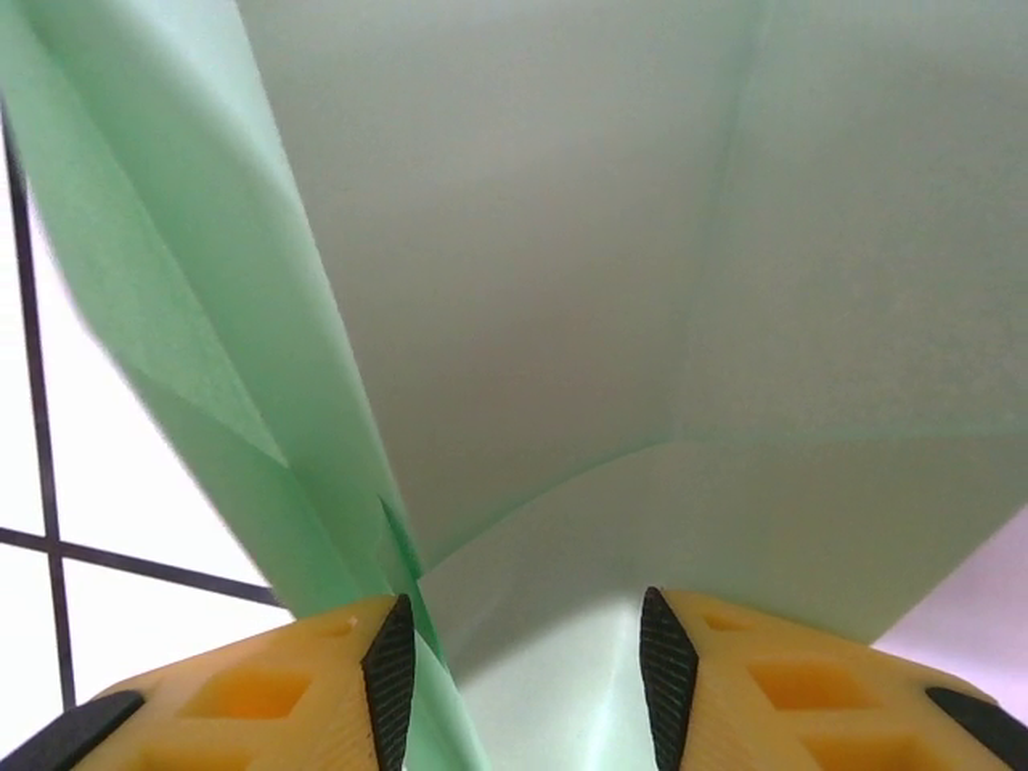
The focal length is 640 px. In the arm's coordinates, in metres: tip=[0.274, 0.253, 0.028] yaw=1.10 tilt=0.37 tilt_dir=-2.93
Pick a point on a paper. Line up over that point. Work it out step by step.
Paper: pixel (530, 289)
Going straight down, the gripper lands at: (550, 573)
Error right in the picture ~ -0.003 m
Error up in the picture ~ 0.048 m
Picture right, in the arm's axes = (cos(yaw), sin(yaw)) = (cos(1.10), sin(1.10)) = (0.454, 0.891)
Picture up, in the arm's axes = (-sin(yaw), cos(yaw)) = (-0.891, 0.454)
Move = error right * picture right + error up * picture up = -0.003 * (0.454, 0.891) + 0.048 * (-0.891, 0.454) = (-0.044, 0.019) m
New position = tip + move = (0.274, 0.253) + (-0.044, 0.019) = (0.230, 0.272) m
Distance to move = sqrt((-0.044)**2 + 0.019**2) = 0.048 m
Already lined up (within 0.02 m)? 0.048 >= 0.02, so no
